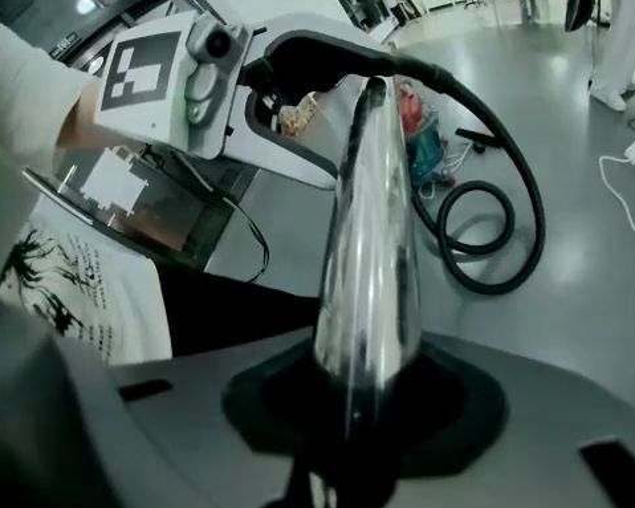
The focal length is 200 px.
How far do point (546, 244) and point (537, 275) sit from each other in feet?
0.42

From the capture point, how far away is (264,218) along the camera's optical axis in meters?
1.81

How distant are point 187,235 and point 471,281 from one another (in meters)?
2.52

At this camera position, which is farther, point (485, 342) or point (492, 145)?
point (492, 145)

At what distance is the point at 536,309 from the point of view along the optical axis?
1.395 ft

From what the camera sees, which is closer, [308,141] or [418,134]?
[418,134]

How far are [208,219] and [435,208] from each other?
230.9cm

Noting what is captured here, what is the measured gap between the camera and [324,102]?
89.09 inches

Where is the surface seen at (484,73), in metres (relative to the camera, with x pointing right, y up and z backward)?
(1.240, 1.420, -0.832)

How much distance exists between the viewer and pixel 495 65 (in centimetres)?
78.1

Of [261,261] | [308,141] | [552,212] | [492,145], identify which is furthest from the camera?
[308,141]

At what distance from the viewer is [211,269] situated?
2.15 metres

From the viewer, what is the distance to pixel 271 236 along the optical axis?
1.61 m

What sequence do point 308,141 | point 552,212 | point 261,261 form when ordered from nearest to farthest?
point 552,212
point 261,261
point 308,141

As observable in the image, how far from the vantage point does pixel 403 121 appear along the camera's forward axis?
0.61 meters

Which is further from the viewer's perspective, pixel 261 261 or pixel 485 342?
pixel 261 261

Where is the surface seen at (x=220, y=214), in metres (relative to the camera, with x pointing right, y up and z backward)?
(-1.153, 0.441, -2.318)

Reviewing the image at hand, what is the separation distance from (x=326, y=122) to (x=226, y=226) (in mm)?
1656

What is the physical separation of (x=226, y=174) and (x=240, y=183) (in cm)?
20.6

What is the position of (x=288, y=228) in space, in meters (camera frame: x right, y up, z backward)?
(-0.219, 0.184, -1.504)

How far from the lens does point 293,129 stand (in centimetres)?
217.0

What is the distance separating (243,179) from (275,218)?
1.06 m

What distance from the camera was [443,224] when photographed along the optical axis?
2.084ft
